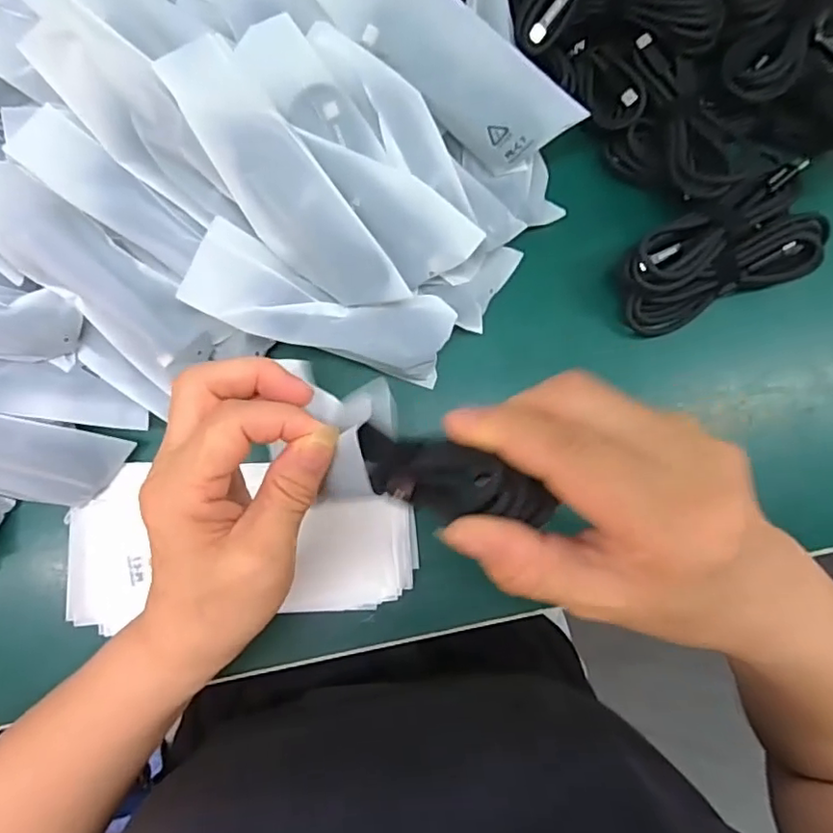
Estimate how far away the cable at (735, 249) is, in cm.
34.5
